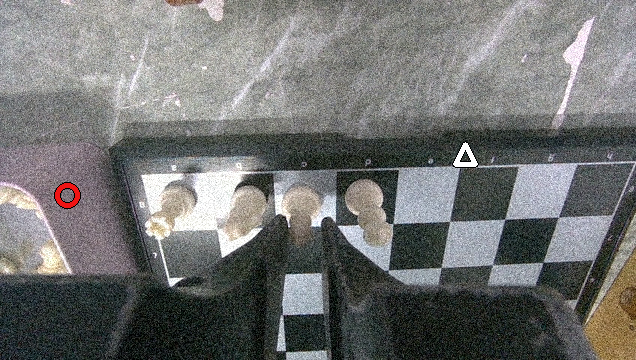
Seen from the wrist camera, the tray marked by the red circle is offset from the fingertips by 10.1 centimetres left.
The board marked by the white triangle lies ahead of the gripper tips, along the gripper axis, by 3.3 centimetres.
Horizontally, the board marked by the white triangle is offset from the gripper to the right.
